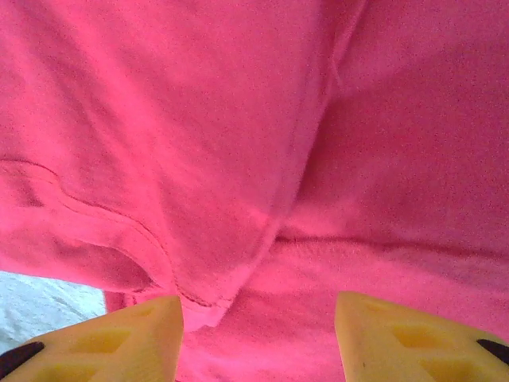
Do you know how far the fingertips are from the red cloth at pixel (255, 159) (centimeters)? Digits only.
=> 6.1
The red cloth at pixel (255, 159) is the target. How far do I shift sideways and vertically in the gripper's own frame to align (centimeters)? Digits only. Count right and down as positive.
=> [-0.1, -2.8]
